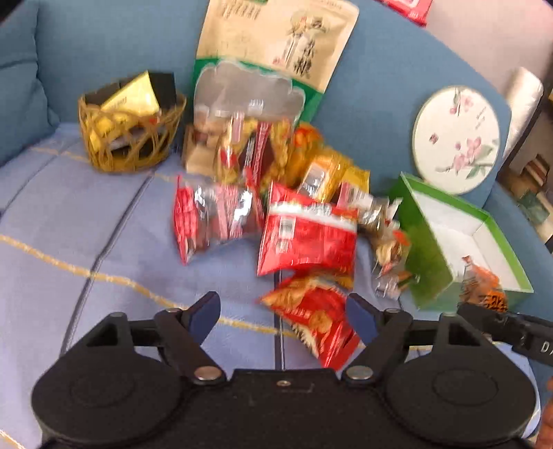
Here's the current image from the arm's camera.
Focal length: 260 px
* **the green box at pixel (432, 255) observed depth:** 10.8 in
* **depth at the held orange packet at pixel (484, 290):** 6.4 in
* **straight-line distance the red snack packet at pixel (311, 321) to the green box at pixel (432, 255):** 7.3 in
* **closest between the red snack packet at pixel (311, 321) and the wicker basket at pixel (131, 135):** The red snack packet
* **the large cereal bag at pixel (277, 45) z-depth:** 9.5 in
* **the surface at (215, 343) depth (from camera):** 6.9 in
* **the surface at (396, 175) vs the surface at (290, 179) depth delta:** 3.5 in
